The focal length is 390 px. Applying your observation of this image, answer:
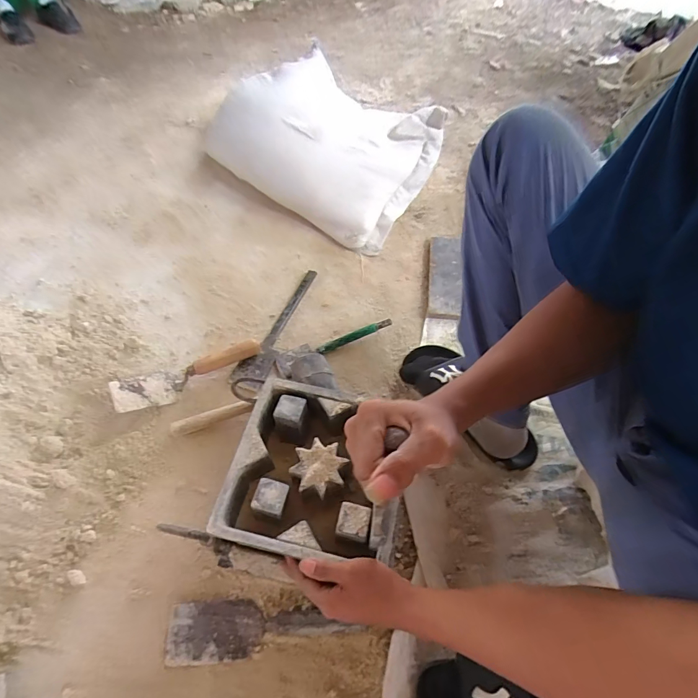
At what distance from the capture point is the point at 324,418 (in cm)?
63.7

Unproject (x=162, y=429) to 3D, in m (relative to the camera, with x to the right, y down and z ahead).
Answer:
(-0.330, 0.142, 0.695)

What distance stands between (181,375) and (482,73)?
76.31 inches

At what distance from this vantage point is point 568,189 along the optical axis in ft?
1.600

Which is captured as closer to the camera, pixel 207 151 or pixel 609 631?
pixel 609 631

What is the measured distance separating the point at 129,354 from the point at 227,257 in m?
0.317

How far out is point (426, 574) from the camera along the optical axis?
0.578m

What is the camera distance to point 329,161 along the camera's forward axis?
100.9cm

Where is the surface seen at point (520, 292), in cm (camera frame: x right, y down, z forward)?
(23.4, -7.7, 53.7)

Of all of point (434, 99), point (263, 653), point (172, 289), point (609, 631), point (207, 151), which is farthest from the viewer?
point (434, 99)

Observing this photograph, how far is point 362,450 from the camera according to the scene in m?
0.289

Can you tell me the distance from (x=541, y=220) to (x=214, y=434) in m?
0.611

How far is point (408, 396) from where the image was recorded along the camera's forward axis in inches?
29.53

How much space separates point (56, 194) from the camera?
3.648ft

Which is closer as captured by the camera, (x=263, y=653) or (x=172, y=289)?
(x=263, y=653)

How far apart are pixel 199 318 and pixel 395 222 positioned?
55.2cm

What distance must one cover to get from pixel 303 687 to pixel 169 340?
63.0 cm

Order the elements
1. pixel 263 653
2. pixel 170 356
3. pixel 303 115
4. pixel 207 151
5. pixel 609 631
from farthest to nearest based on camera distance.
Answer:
pixel 207 151 → pixel 303 115 → pixel 170 356 → pixel 263 653 → pixel 609 631

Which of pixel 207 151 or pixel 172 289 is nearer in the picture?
pixel 172 289

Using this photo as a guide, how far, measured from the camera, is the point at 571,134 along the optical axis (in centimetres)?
47.1

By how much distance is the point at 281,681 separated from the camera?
1.686ft

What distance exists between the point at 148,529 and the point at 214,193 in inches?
33.06

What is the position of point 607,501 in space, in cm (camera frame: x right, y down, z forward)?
(30.0, 17.7, 45.7)
